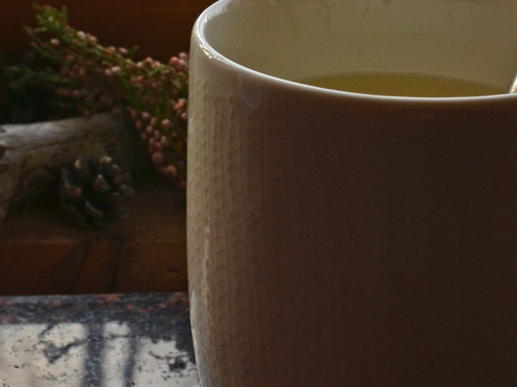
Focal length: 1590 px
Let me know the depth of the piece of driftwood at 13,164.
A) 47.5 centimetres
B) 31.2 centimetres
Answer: A)
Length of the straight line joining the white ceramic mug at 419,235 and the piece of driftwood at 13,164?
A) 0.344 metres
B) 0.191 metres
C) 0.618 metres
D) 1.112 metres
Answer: B)
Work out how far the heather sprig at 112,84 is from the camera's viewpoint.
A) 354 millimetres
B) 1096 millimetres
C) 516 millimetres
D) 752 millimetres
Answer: C)
